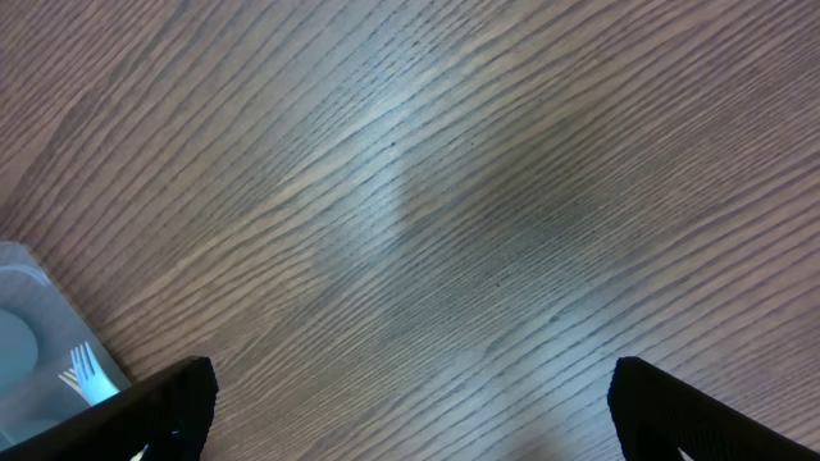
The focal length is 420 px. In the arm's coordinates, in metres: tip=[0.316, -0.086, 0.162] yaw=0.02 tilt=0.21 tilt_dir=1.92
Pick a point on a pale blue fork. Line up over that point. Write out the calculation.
Pale blue fork: at (98, 388)
Where the gripper would land: (427, 224)
Offset right in the picture ≈ -0.240 m
Offset up in the picture ≈ -0.127 m
Picture right, in the arm's axes = (cos(yaw), sin(yaw)) = (cos(0.02), sin(0.02)) = (1.000, 0.020)
Picture up, in the arm's axes = (-sin(yaw), cos(yaw)) = (-0.020, 1.000)
Move = offset right * picture right + offset up * picture up = -0.240 * (1.000, 0.020) + (-0.127) * (-0.020, 1.000) = (-0.237, -0.132) m
Goal = tip + move = (0.316, -0.086) + (-0.237, -0.132) = (0.079, -0.218) m
Length of the move = sqrt((-0.237)^2 + (-0.132)^2) = 0.271 m
Lined up before moving (within 0.02 m)? 0.271 >= 0.02, so no
